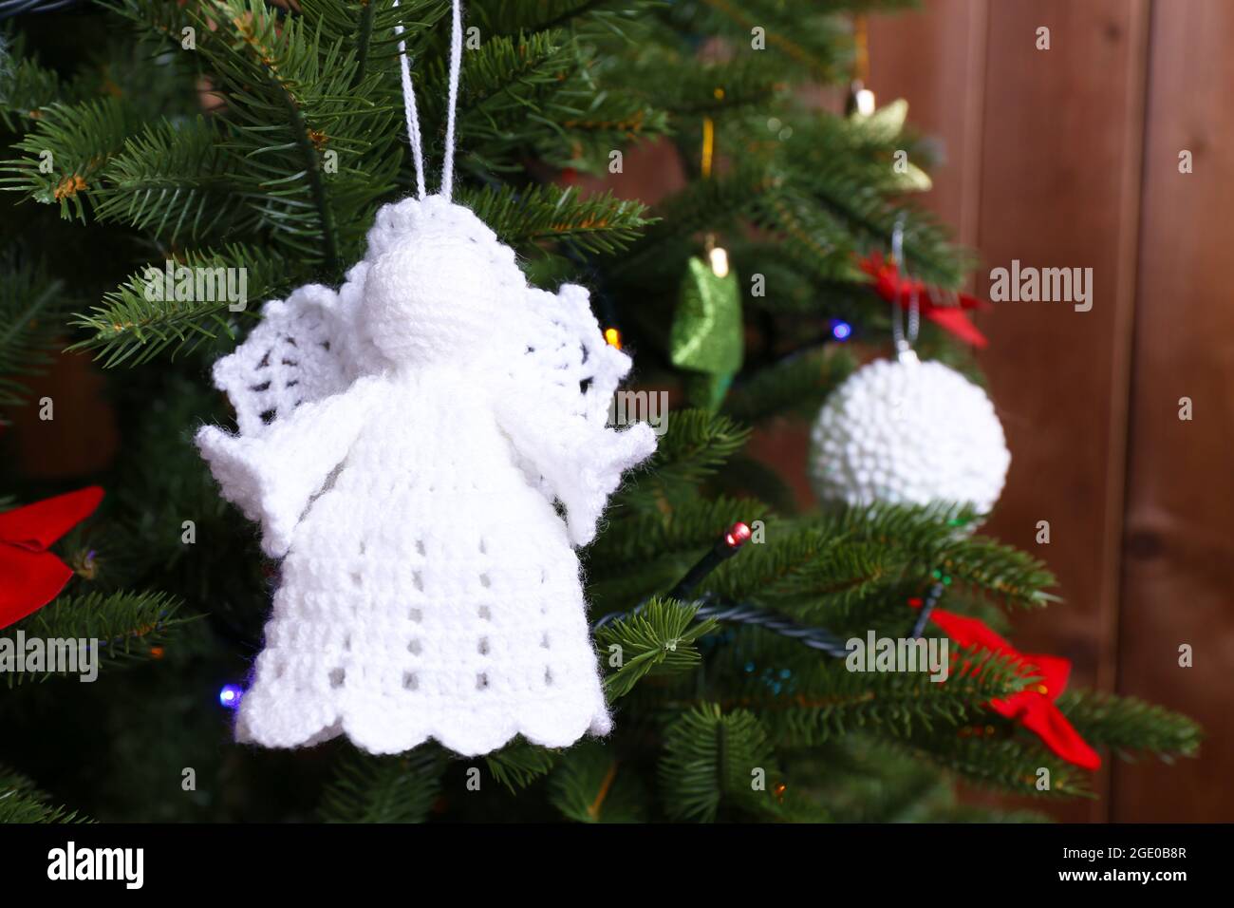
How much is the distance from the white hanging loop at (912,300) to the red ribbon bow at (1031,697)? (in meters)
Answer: 0.129 m
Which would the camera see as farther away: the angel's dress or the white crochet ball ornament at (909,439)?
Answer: the white crochet ball ornament
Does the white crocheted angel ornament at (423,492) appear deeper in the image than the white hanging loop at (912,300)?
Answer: no
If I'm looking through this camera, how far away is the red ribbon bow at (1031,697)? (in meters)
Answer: 0.388 m
